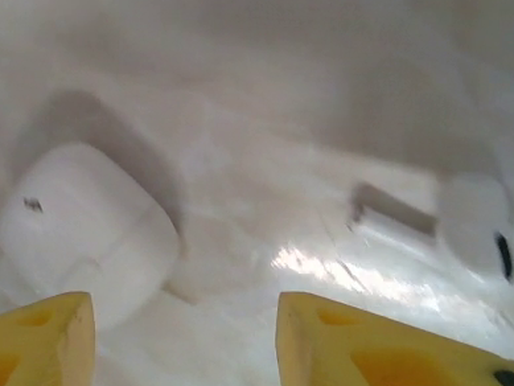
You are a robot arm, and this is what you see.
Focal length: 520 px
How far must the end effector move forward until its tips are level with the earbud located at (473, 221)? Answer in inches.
0.9
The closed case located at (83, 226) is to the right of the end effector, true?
No
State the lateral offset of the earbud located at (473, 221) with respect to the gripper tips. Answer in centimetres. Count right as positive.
6.2
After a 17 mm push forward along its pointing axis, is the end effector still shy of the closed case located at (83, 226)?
Yes
